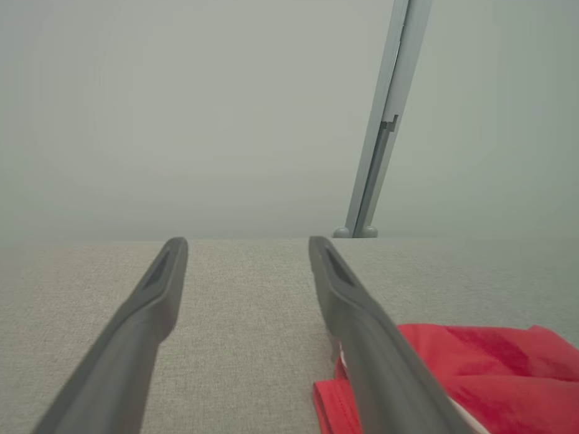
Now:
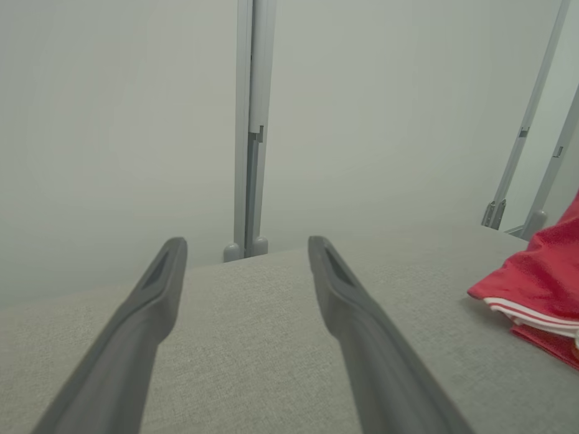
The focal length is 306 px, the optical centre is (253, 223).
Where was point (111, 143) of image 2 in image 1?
[258, 120]
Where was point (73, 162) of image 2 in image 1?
[225, 134]
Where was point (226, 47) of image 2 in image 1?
[377, 37]
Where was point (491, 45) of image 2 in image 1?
out of view
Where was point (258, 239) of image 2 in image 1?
[368, 228]
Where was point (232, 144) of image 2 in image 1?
[363, 131]
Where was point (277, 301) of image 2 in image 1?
[413, 274]
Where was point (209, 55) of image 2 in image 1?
[359, 43]
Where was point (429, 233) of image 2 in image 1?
[572, 246]
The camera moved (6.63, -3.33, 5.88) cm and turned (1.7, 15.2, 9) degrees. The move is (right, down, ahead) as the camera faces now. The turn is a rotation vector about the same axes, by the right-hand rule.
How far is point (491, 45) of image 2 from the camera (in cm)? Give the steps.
Match in image 1: out of view, so can't triangulate
Estimated depth: about 79.7 cm
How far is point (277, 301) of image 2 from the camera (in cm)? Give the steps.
Match in image 1: (413, 274)
Lens distortion: small
Corrected for the turn = (413, 274) rotated by (-1.7, -15.2, -9) degrees = (327, 261)
Shift in x = 327 - 277 = 50 px
Pixels from centre = 327 - 253 = 74 px
Depth = (focal length * move right - pixels from centre * move ahead) / shift = (306 * 6.63 - 74 * 5.88) / 50 = (2028.78 - 435.12) / 50 = 1593.66 / 50 = 31.9 cm
